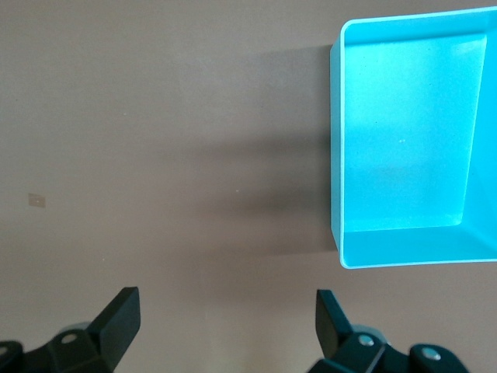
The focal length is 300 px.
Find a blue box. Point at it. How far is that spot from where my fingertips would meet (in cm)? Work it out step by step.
Where the fingertips would meet: at (230, 297), depth ≈ 16.4 cm
Blue box: at (415, 77), depth ≈ 44.8 cm
Ahead = object depth − fingertip depth = 44.8 − 16.4 = 28.4 cm
Right of the fingertips ≈ 25.8 cm
Down from the fingertips ≈ -22.6 cm
Straight-line distance = √(ahead² + right² + down²) = √(28.4² + 25.8² + (-22.6)²) = 44.5 cm
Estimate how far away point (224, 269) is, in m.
0.546
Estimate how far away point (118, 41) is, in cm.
44.7
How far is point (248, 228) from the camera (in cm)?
52.3
